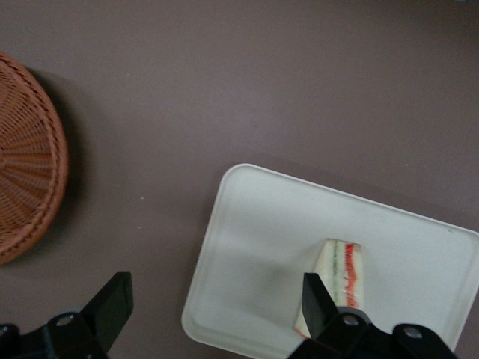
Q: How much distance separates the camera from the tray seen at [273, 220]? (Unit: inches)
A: roughly 16.0 inches
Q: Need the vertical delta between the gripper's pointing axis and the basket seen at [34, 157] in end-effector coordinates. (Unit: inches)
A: up by 1.9 inches
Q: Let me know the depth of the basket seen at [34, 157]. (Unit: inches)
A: roughly 15.5 inches
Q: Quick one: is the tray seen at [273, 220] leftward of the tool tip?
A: no
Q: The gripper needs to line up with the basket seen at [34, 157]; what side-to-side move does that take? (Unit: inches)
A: left by 10.6 inches
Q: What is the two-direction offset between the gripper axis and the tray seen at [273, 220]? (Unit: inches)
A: right by 2.3 inches, down by 1.5 inches
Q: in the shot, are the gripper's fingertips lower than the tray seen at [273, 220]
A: yes
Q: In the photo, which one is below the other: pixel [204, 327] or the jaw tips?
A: pixel [204, 327]
